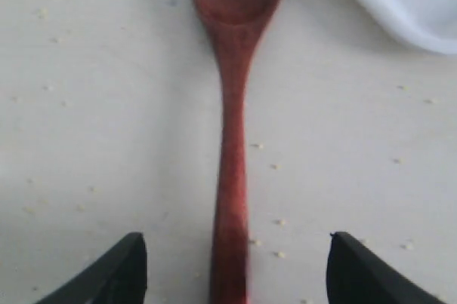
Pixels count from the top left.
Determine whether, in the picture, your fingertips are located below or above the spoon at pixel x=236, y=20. below
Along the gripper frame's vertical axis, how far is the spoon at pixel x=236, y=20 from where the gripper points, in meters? up: 0.072 meters
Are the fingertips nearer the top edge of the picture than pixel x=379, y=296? yes
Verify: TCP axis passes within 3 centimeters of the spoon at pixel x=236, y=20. no
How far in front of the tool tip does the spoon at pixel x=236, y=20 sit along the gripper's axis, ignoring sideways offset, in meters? approx. 0.064 meters
